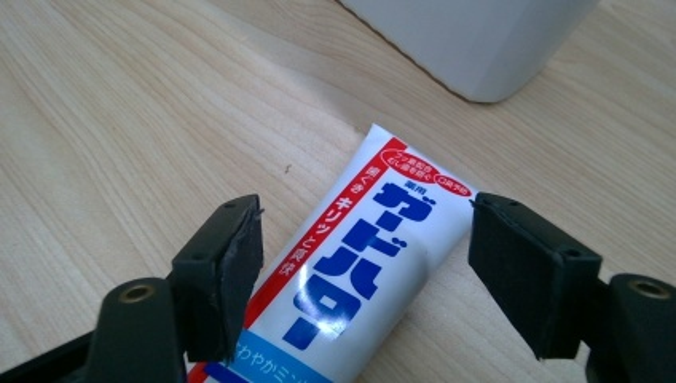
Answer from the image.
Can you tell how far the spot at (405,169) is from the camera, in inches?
5.3in.
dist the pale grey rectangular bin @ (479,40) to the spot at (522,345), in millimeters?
122mm.
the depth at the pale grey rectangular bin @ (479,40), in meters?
0.142m.
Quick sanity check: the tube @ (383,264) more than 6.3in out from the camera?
No.
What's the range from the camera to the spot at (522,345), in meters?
0.132m.
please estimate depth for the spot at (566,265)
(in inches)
2.5in.
